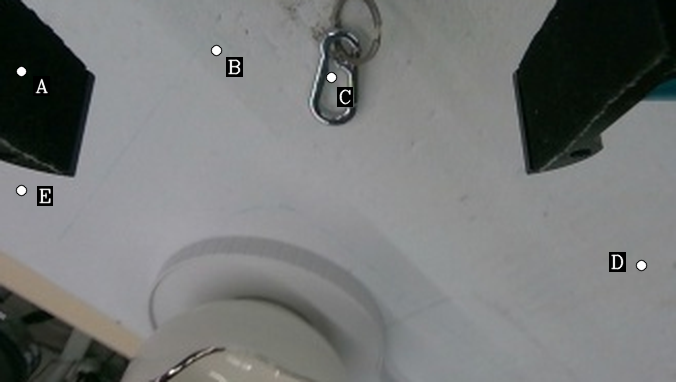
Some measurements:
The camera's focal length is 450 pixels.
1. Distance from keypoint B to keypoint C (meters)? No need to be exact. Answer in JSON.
{"answer_m": 0.06}
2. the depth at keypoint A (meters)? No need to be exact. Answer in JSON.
{"answer_m": 0.08}
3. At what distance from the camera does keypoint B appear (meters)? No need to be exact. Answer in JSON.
{"answer_m": 0.21}
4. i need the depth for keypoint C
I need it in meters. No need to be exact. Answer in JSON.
{"answer_m": 0.21}
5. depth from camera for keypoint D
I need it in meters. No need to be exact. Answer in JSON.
{"answer_m": 0.24}
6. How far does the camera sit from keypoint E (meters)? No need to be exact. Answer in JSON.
{"answer_m": 0.29}
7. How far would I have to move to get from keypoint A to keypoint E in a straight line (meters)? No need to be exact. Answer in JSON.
{"answer_m": 0.25}
